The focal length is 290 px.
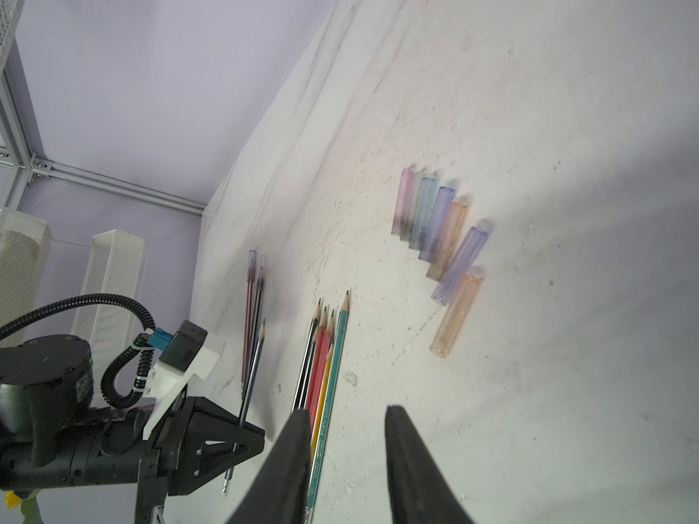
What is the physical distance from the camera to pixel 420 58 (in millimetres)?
236

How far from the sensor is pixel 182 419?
10.40 inches

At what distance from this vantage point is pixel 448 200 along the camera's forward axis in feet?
0.61

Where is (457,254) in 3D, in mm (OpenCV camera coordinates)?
(65, -5, 177)

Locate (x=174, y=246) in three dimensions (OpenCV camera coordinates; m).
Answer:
(-0.514, -0.044, 0.847)

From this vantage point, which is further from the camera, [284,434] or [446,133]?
[446,133]

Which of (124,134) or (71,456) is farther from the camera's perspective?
(124,134)

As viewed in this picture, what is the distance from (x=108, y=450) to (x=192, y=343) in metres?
0.10

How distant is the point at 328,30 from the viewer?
0.38 meters

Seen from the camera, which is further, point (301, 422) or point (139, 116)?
point (139, 116)

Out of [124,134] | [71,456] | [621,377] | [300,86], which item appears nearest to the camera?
[621,377]

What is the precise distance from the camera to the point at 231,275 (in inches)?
21.28

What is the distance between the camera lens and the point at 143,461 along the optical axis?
0.777 feet

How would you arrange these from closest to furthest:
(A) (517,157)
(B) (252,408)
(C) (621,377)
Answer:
(C) (621,377) < (A) (517,157) < (B) (252,408)

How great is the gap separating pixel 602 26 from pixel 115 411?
1.401ft

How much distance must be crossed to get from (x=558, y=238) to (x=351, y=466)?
201mm

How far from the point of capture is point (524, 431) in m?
0.14

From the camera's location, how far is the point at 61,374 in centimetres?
22.1

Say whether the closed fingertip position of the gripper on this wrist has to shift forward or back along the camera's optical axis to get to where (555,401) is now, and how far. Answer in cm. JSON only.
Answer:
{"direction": "forward", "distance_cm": 3.7}

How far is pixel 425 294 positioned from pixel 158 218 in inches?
35.11

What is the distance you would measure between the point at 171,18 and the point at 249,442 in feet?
1.79

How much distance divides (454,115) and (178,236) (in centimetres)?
87.7

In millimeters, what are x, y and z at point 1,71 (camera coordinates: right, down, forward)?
(-399, -203, 322)

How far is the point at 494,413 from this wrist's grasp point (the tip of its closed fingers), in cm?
9.6

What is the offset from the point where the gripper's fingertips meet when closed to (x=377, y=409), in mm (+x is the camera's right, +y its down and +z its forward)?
(21, 50, 116)

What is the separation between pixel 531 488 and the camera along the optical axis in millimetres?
135

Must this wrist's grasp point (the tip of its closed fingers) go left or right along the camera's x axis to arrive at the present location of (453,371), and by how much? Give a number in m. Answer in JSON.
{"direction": "right", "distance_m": 0.061}
